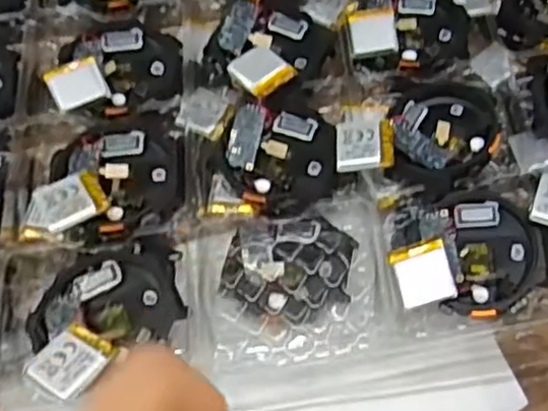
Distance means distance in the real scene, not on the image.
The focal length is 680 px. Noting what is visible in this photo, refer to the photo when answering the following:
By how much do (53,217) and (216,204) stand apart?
0.061 meters

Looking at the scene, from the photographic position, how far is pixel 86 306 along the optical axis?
0.279m

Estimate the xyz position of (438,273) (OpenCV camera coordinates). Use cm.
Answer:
(6.2, 2.5, 25.0)

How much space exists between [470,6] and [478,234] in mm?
123

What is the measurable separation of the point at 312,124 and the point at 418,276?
0.085 meters

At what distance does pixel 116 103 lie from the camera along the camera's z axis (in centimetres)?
31.6

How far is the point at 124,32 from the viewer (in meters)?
0.330

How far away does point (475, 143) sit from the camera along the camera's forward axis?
272mm

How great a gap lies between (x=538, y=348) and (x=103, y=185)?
0.188 meters

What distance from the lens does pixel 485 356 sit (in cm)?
27.0

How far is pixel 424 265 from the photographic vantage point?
0.252 meters

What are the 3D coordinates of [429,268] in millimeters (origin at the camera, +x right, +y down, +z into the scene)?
(59, 23, 251)

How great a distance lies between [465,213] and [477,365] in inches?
2.40

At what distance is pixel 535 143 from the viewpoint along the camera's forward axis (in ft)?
0.929

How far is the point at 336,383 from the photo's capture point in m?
0.280

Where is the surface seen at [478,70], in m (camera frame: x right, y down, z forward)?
(0.097, -0.063, 0.307)

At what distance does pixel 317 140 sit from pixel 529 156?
0.303ft

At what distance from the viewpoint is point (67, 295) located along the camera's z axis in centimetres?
27.8
